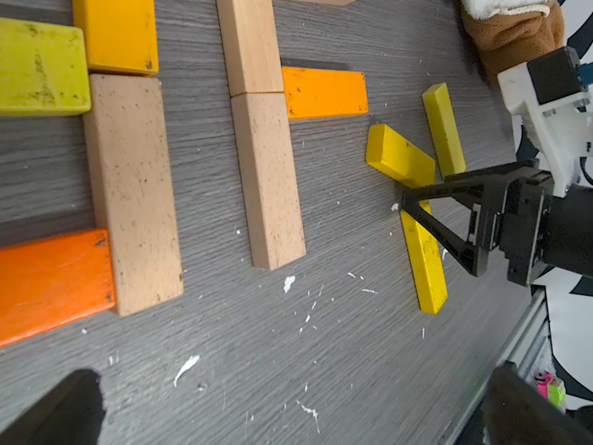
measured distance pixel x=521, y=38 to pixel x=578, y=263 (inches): 11.1
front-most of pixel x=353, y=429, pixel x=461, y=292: pixel x=353, y=429
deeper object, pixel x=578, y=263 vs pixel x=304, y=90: pixel x=578, y=263
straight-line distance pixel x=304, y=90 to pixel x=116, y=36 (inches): 4.6
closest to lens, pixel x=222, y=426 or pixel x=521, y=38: pixel x=222, y=426
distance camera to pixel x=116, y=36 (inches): 5.9
